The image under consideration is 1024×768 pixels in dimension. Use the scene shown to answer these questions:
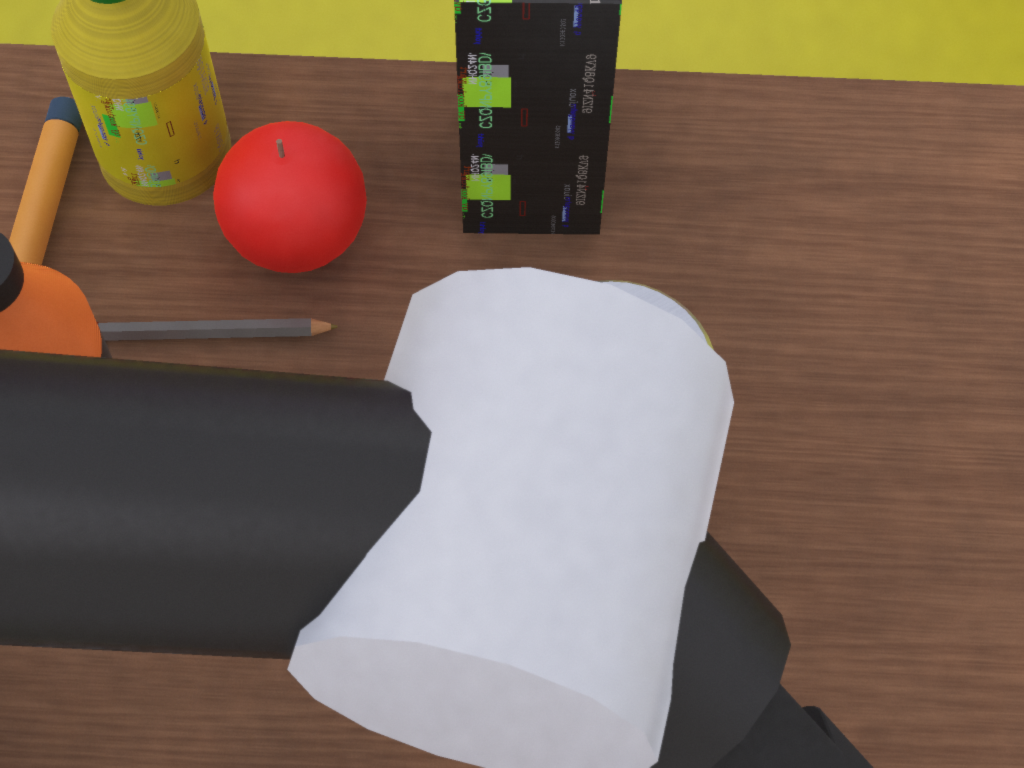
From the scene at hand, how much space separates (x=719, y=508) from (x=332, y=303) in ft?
0.650

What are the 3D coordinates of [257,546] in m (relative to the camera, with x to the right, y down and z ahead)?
(-0.060, 0.039, 0.378)

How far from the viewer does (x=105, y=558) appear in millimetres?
374

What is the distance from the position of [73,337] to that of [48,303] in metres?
0.016

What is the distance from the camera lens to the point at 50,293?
1.891 ft

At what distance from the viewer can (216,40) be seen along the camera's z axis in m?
1.603

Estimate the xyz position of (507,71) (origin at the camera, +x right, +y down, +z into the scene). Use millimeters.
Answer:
(-2, -126, 641)

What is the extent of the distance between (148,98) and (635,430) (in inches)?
14.48

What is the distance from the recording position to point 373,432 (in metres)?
0.392

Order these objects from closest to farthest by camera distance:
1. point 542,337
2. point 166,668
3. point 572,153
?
point 542,337, point 166,668, point 572,153

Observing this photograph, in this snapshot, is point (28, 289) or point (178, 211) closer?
point (28, 289)

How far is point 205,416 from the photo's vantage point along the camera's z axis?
385 millimetres

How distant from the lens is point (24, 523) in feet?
1.212

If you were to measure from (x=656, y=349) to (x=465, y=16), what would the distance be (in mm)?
250

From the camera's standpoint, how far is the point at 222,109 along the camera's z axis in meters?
0.742

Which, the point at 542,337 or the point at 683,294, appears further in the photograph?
the point at 683,294

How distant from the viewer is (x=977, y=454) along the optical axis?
69.1 cm
